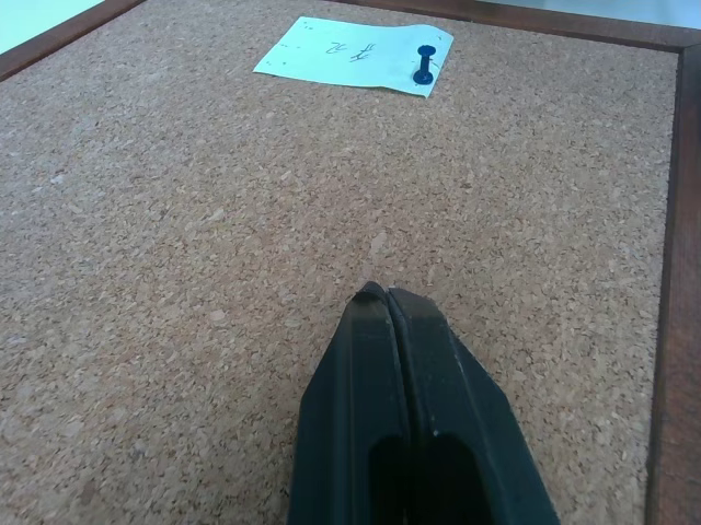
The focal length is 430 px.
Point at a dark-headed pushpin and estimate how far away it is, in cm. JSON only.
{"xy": [423, 66], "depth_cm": 16.6}
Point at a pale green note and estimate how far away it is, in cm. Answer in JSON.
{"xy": [356, 55], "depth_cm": 18.5}
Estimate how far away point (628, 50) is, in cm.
17.7
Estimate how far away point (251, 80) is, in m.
0.176
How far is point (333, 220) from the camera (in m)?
0.125
